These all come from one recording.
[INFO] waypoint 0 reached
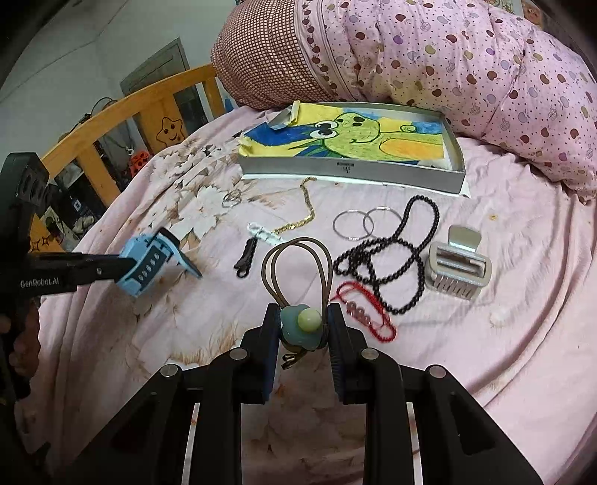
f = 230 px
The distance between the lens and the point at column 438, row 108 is 32.6cm.
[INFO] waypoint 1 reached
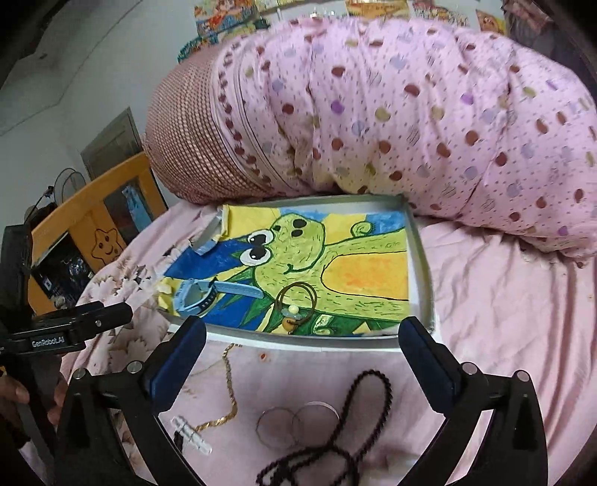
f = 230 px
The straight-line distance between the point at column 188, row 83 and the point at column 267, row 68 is 19.2cm.
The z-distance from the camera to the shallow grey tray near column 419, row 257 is 25.8cm.
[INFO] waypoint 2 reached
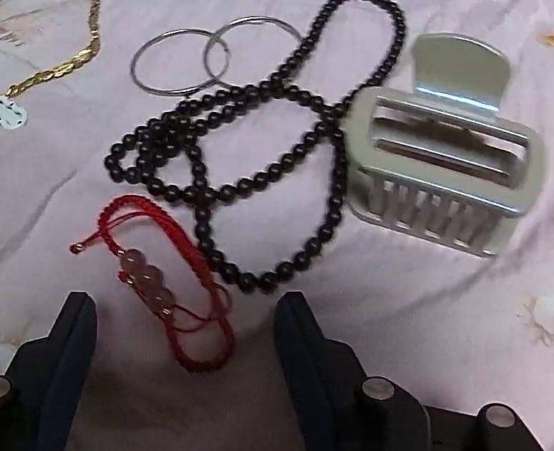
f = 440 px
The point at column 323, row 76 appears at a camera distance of 17.1cm.
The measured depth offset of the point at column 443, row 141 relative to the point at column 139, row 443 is 3.2cm.
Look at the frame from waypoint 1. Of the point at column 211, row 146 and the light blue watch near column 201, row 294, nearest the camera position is the light blue watch near column 201, row 294.
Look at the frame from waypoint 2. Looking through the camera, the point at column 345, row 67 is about 17.3cm away.
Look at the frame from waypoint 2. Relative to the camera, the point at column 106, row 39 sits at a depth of 19.5cm.
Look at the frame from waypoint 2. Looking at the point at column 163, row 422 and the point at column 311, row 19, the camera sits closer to the point at column 163, row 422.
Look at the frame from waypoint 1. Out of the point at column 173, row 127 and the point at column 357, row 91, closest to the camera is the point at column 357, row 91.
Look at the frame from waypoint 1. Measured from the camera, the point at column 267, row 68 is 26.0cm away.
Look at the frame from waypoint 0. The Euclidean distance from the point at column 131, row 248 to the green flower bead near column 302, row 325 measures 16.2cm.
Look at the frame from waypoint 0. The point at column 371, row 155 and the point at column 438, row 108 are 20.2cm apart.
